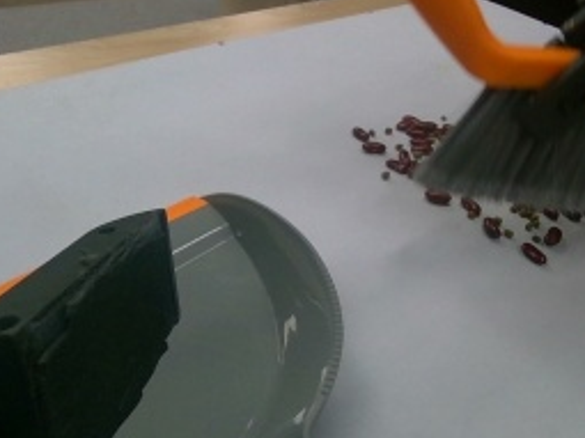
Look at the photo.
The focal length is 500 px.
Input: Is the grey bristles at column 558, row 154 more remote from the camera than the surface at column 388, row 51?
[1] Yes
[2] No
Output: [2] No
